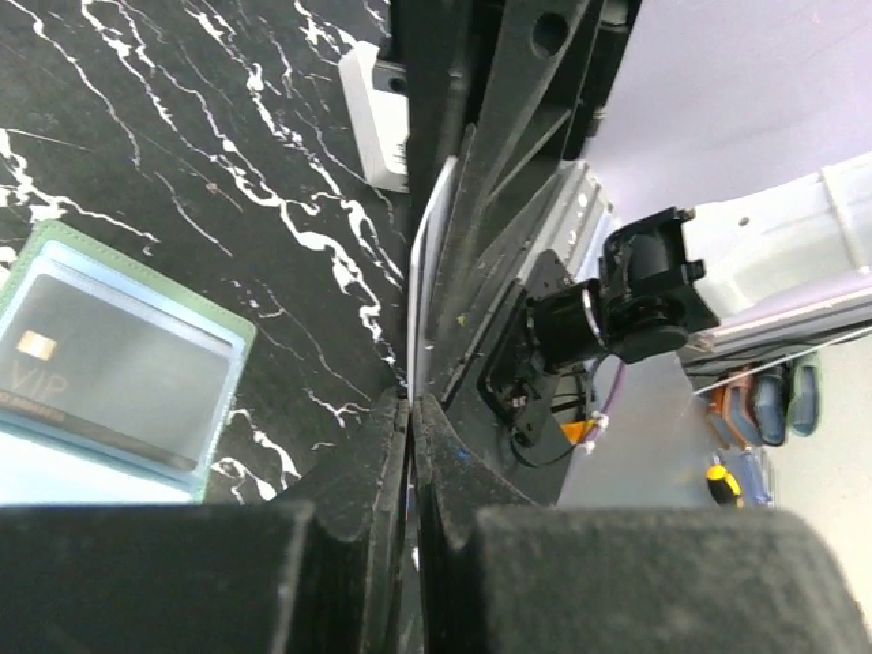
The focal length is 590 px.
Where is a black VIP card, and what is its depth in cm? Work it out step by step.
Location: (90, 371)
Edge pixels: (2, 335), (215, 407)
Size in the image = √((215 - 2)² + (407 - 335)²) = 225 px
Physical size ≈ 8.4 cm
Depth = focal length × physical size / size in the image = 590 × 8.4 / 225 = 22.0 cm
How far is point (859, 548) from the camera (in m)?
1.885
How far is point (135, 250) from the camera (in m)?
0.271
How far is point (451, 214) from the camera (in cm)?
15.3
